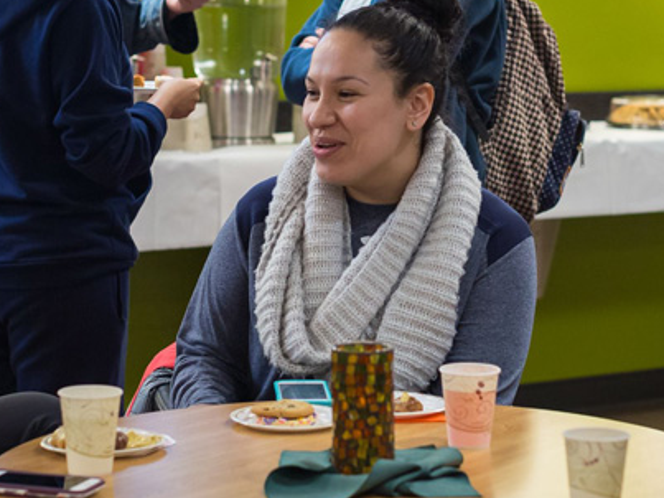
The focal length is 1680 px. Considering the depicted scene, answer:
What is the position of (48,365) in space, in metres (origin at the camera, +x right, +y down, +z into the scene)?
(-0.46, 0.19, 2.70)

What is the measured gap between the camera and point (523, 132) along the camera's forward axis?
3.17 m

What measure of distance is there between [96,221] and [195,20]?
114 cm

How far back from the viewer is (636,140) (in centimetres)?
469

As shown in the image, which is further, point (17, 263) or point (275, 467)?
point (17, 263)

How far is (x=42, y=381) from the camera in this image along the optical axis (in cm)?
271

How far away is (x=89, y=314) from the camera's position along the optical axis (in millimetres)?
2740

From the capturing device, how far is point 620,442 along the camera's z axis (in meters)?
1.66

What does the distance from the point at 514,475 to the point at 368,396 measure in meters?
0.19

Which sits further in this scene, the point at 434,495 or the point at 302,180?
the point at 302,180

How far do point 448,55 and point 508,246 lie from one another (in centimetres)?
39

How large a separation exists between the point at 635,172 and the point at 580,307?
62 centimetres

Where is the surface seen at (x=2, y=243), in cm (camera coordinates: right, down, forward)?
(-53, -1, 269)

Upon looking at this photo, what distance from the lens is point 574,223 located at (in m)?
5.12

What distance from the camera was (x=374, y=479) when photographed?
1.78 meters

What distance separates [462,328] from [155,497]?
706 mm

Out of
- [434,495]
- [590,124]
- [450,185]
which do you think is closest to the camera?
[434,495]

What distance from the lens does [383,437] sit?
1836mm

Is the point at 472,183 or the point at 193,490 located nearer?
the point at 193,490

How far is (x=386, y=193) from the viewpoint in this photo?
2.46 metres

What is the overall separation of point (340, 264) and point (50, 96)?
61 centimetres

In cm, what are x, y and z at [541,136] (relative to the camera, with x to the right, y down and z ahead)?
(40, -22, 321)

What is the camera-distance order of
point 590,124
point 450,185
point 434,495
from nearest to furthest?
1. point 434,495
2. point 450,185
3. point 590,124
